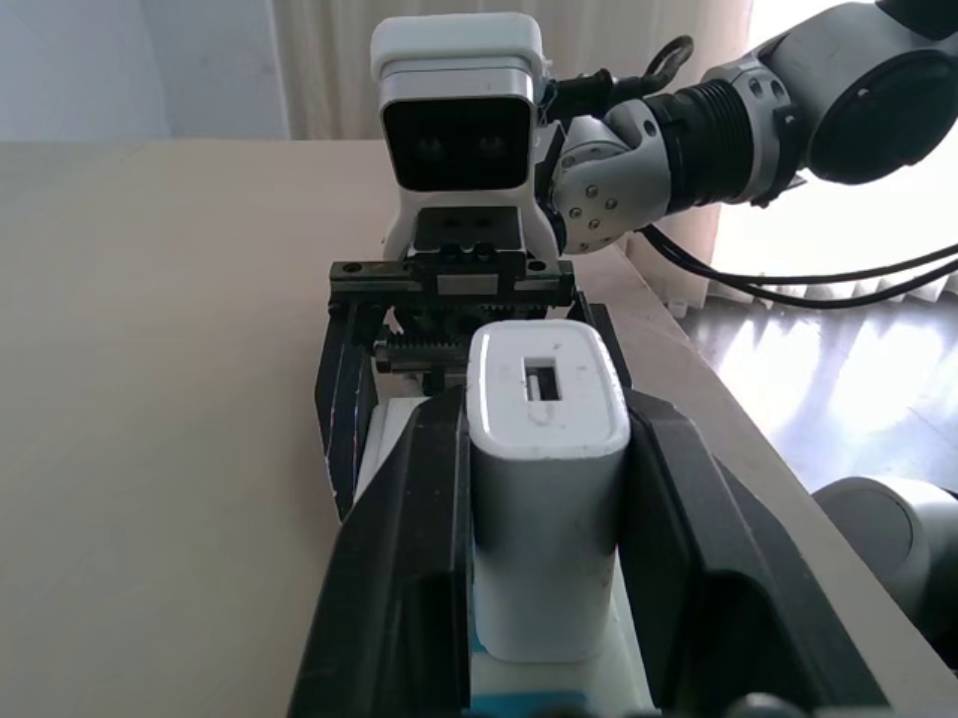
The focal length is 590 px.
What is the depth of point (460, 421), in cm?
8.4
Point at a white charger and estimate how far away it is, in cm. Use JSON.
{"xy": [547, 412], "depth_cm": 8.3}
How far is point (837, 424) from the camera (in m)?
1.461
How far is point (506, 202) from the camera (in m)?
0.199
